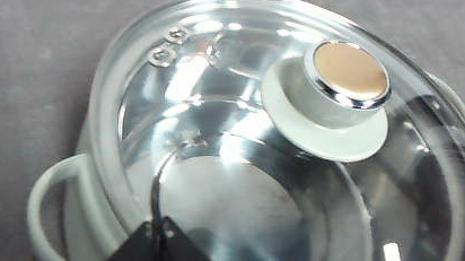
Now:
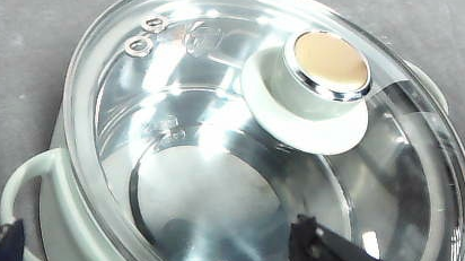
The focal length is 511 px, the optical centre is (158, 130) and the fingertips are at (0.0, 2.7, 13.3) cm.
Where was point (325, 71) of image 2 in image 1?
[344, 80]
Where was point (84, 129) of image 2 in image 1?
[108, 135]
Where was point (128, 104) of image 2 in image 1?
[151, 114]
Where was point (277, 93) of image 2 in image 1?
[296, 101]
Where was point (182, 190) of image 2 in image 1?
[203, 199]
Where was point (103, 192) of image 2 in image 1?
[126, 196]
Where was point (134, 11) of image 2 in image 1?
[159, 23]
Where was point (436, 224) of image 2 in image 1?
[457, 233]
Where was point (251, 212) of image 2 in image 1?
[270, 221]
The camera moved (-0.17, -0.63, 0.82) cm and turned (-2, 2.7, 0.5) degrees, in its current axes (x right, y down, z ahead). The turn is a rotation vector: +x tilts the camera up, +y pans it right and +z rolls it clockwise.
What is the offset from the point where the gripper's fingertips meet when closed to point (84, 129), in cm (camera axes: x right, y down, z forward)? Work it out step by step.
In image 1: (108, 135)
Lens distortion: small, but the point shifts too little to triangulate reliably
Depth by eye ≈ 26.0 cm
Right of the camera = (x − centre x) × depth / focal length = (84 − 158) × 26.0 / 511 = -3.8 cm
Down from the camera = (y − centre y) × depth / focal length = (129 − 130) × 26.0 / 511 = -0.1 cm
Offset = (right, down, depth) − fingertips = (-3.8, -0.1, 26.0) − (0.0, 2.7, 13.3) = (-3.8, -2.8, 12.7) cm
Would closing now pinch that exact spot? no
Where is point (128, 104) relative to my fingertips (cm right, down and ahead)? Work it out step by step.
In image 1: (151, 114)
Lens distortion: small
Corrected for the turn = (151, 114) rotated by (2, -2.7, -0.5) degrees = (127, 96)
Disparity in y = 96 − 104 = -8 px, too small to triangulate
Depth by eye ≈ 32.9 cm
Right of the camera = (x − centre x) × depth / focal length = (128 − 158) × 32.9 / 511 = -1.9 cm
Down from the camera = (y − centre y) × depth / focal length = (104 − 130) × 32.9 / 511 = -1.7 cm
Offset = (right, down, depth) − fingertips = (-1.9, -1.7, 32.9) − (0.0, 2.7, 13.3) = (-1.9, -4.4, 19.6) cm
Would closing now pinch that exact spot? no
